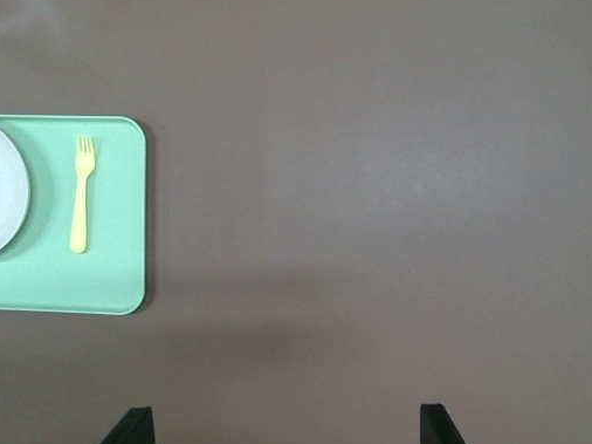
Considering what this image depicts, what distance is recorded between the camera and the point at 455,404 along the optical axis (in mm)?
576

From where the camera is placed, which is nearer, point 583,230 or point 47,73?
point 583,230

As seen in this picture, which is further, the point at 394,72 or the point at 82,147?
the point at 82,147

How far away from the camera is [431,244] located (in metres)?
0.580

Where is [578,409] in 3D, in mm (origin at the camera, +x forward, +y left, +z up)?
(559, -370, -245)

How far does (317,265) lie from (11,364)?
1.502 feet

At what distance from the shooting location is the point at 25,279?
2.092 feet

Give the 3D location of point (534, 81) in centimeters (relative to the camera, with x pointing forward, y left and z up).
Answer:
(56.5, -30.1, 17.8)

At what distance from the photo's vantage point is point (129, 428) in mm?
130

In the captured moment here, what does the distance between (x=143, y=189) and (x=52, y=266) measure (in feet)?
0.553

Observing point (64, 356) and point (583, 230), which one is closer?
point (583, 230)

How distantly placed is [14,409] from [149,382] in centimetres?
20.3

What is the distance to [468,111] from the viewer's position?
574 millimetres

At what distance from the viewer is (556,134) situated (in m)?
0.562

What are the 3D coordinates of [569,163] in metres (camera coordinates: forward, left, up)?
(0.560, -0.347, 0.075)

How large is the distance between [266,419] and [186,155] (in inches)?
14.68

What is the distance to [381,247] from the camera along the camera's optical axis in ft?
1.926

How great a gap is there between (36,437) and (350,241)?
1.719 ft

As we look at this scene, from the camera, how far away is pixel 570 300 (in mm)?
560

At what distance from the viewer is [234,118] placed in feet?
1.995

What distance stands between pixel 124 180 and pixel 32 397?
0.336 meters
